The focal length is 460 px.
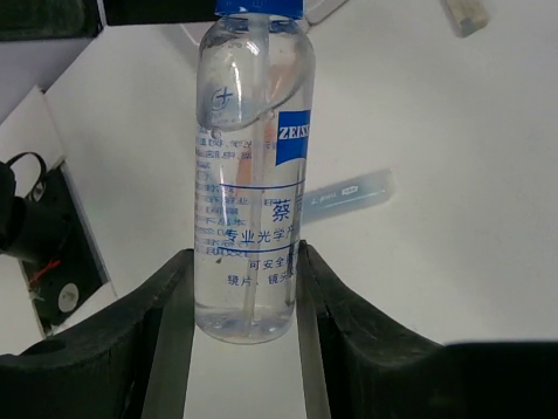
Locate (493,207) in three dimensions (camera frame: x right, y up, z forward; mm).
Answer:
(140, 1, 306)

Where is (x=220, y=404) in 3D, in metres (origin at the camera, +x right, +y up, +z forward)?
(-0.045, -0.148, 0.353)

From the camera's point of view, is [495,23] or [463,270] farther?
[495,23]

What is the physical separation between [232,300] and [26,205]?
40.6 cm

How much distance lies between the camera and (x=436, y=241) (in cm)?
31.6

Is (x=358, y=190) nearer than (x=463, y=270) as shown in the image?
No

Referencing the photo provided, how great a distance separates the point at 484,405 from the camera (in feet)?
0.105

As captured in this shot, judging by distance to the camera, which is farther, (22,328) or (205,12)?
(22,328)

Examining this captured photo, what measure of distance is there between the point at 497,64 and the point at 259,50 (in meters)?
0.291

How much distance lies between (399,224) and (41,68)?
58.8 cm

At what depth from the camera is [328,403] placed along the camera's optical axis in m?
0.077

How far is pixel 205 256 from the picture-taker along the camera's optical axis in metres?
0.129

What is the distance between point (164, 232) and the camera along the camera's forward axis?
444 mm

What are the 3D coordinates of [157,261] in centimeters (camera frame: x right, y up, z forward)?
(-11.5, -4.9, 43.6)

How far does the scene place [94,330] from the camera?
0.082 metres

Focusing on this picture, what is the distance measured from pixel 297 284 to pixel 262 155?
0.130 feet

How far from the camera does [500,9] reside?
0.352 metres

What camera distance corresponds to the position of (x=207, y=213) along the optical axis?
0.124 metres

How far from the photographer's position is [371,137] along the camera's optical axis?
0.369 metres

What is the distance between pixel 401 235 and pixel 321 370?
257 millimetres

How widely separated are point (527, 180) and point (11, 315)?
0.531 m

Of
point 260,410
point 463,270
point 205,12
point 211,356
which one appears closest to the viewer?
point 205,12

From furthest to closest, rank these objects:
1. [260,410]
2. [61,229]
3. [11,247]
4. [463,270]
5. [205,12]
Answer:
[61,229] → [11,247] → [260,410] → [463,270] → [205,12]
